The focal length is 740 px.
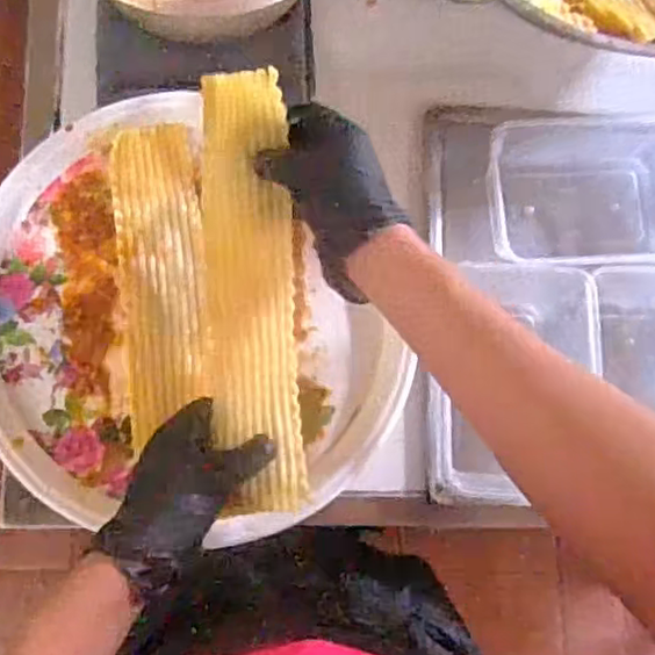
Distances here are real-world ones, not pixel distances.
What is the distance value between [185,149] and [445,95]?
0.744 ft

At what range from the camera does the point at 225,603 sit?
517mm

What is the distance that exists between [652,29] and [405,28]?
192 millimetres

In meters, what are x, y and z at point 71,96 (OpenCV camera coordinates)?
(-0.216, -0.194, 0.595)

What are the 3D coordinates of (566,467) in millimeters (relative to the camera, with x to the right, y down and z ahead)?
(126, 75, 417)

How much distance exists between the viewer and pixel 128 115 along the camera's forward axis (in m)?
0.592

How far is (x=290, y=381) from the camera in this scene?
0.544 meters

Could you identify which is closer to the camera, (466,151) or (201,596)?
(201,596)

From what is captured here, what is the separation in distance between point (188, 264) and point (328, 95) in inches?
7.63

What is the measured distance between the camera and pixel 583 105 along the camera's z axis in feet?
2.202

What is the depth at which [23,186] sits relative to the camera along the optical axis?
56.8 centimetres

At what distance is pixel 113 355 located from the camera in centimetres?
56.9

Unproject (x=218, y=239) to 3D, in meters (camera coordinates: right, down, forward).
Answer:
(-0.080, -0.064, 0.529)

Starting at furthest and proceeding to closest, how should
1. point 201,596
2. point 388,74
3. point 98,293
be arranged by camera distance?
point 388,74
point 98,293
point 201,596

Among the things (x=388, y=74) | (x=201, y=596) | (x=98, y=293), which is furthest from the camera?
(x=388, y=74)

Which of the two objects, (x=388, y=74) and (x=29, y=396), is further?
(x=388, y=74)

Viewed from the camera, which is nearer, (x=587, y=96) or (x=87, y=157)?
(x=87, y=157)

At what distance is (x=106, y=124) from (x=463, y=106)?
29.6 cm

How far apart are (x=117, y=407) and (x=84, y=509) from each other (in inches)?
3.15

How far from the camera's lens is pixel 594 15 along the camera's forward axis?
608 millimetres

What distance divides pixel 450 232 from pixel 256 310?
0.186 m

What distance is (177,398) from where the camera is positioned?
56.9 centimetres

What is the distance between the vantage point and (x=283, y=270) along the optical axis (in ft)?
1.780
